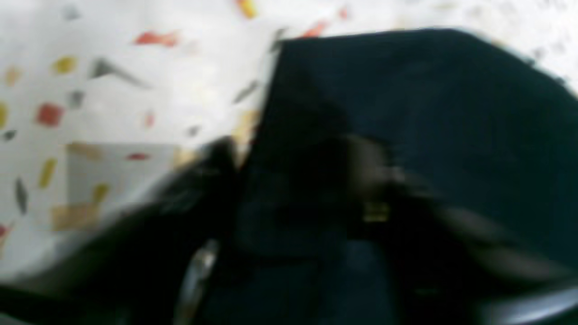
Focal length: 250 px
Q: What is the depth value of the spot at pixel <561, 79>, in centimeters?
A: 14.0
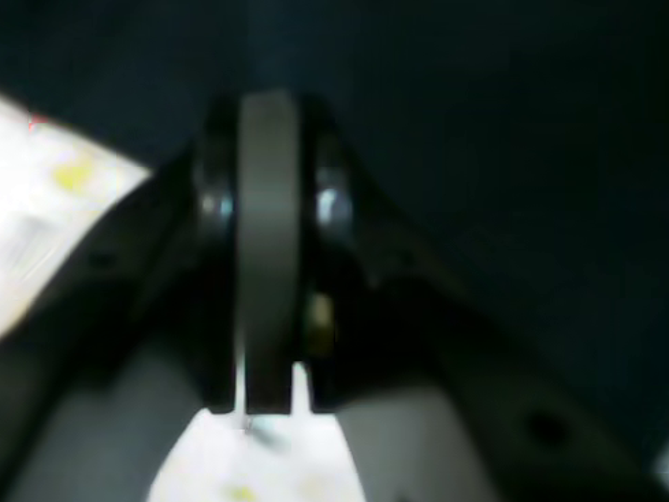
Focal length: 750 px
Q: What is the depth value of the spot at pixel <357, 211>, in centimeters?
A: 9.4
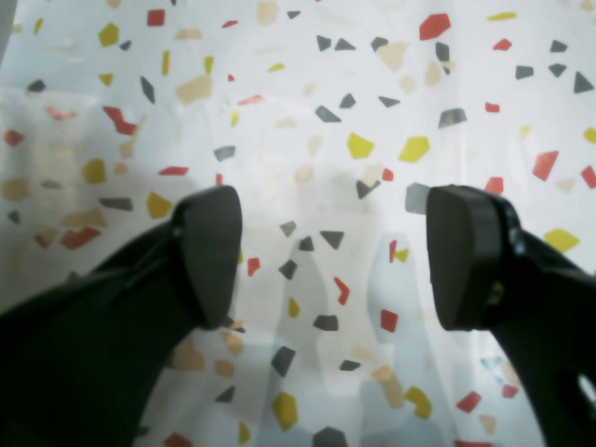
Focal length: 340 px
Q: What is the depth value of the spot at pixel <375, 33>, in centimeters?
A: 15.9
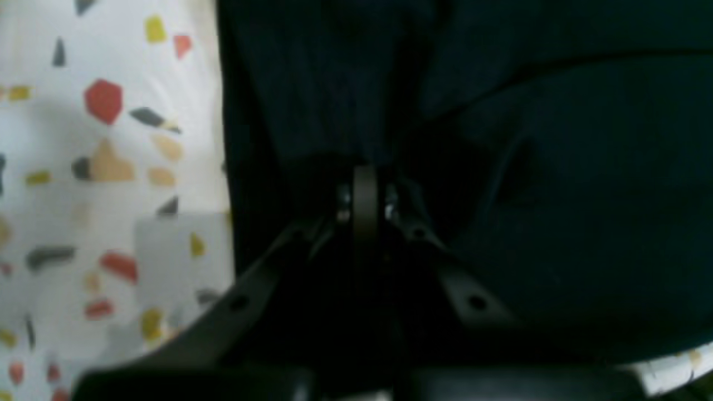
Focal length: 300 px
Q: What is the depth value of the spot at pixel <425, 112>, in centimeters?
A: 11.7
